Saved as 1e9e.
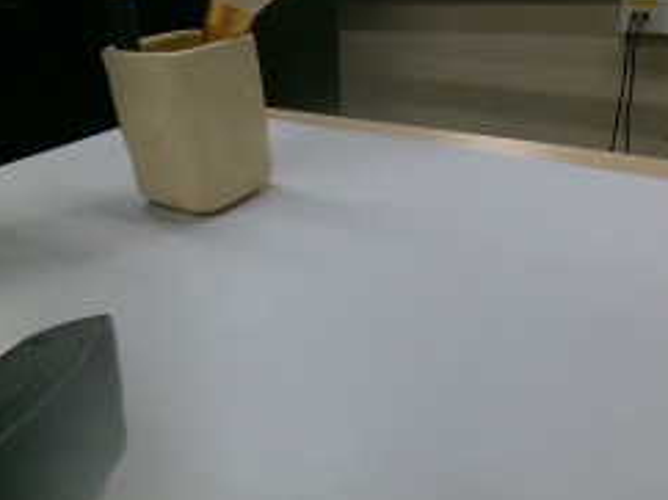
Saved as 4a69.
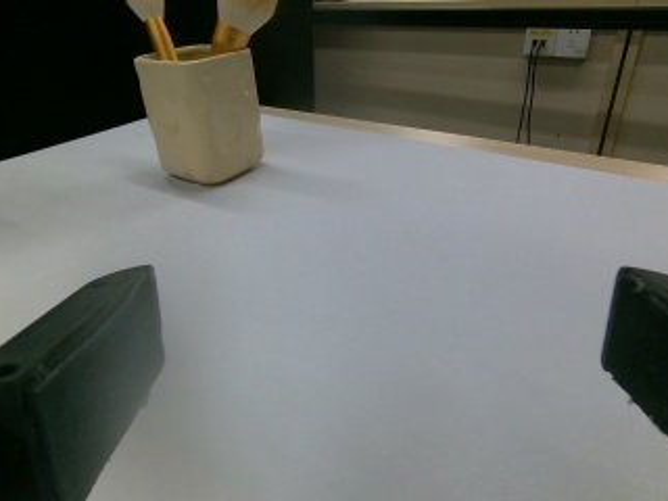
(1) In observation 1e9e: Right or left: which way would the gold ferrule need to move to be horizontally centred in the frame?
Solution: right
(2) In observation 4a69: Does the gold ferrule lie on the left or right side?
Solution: left
